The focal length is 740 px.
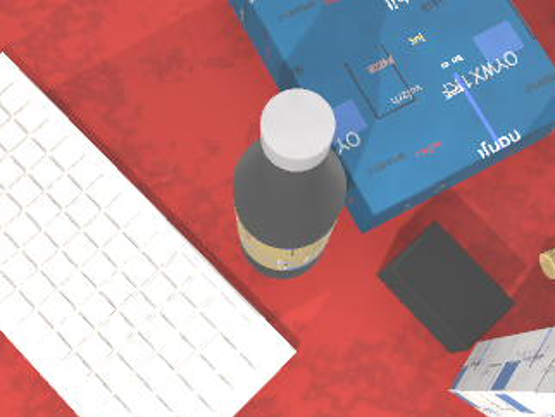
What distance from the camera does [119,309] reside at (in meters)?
0.494

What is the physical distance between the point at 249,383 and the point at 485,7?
296 mm

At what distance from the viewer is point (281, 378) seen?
499mm

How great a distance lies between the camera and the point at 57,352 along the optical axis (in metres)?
0.483

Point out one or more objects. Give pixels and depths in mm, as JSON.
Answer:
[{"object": "box", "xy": [445, 290], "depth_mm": 469}]

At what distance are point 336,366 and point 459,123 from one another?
18.1cm

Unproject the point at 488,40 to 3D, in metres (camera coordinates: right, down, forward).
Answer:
(0.140, -0.111, 0.494)

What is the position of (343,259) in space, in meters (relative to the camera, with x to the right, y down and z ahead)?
(0.046, 0.036, 0.519)

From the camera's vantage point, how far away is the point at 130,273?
49.7 cm

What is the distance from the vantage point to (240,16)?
21.59 inches

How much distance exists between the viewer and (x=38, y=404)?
1.614 ft

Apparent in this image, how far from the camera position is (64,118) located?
1.723ft

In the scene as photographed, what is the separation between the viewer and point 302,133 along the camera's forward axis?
296 millimetres

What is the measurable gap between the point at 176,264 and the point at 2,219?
4.84 inches
